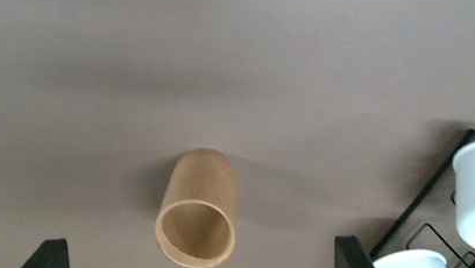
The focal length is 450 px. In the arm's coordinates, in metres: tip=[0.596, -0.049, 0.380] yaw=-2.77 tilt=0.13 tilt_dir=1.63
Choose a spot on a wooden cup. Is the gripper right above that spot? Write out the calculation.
Wooden cup: at (196, 226)
Where the gripper would land: (233, 50)
Error right in the picture ≈ -0.043 m
Error up in the picture ≈ -0.189 m
Picture right, in the arm's axes = (cos(yaw), sin(yaw)) = (cos(-2.77), sin(-2.77)) = (-0.932, -0.363)
Picture up, in the arm's axes = (-sin(yaw), cos(yaw)) = (0.363, -0.932)
Move = error right · picture right + error up · picture up = -0.043 · (-0.932, -0.363) + (-0.189) · (0.363, -0.932) = (-0.029, 0.192) m
Target = tip + move = (0.596, -0.049) + (-0.029, 0.192) = (0.567, 0.143) m
Distance to move = √((-0.029)² + 0.192²) = 0.194 m
Lined up (within 0.02 m)? 0.194 ≥ 0.02, so no
